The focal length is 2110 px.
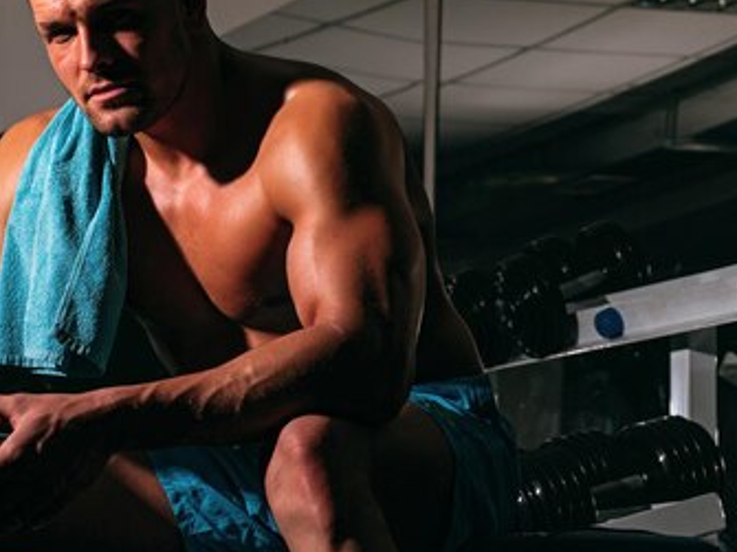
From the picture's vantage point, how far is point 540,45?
4.53 meters

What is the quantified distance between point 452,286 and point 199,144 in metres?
1.69

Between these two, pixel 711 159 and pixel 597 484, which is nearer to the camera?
pixel 597 484

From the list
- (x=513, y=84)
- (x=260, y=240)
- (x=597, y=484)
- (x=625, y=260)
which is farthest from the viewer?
(x=513, y=84)

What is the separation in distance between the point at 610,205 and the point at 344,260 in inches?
89.4

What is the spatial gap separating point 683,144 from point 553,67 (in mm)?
530

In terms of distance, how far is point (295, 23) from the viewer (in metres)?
4.74

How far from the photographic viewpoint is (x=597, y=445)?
3127mm

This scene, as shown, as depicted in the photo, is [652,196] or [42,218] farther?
[652,196]

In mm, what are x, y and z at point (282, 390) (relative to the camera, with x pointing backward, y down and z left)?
(-1914, 104, 77)

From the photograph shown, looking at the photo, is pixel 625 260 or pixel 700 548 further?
pixel 625 260

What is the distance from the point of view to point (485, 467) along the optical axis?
2.19 meters

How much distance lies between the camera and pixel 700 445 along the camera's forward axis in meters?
3.20

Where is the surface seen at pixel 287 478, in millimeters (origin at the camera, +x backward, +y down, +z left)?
(-1850, 177, 71)

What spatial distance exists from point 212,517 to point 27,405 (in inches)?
11.1

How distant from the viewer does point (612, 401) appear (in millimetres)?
4120

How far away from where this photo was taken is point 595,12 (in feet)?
14.3

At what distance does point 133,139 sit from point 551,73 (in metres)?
2.22

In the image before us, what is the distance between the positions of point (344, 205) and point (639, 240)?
81.1 inches

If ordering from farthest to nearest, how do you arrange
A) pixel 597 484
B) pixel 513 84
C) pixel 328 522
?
pixel 513 84, pixel 597 484, pixel 328 522

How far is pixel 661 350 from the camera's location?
4030 mm

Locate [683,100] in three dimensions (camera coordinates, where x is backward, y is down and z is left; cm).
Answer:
(-407, -34, -61)

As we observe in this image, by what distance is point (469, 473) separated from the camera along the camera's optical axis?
2156mm
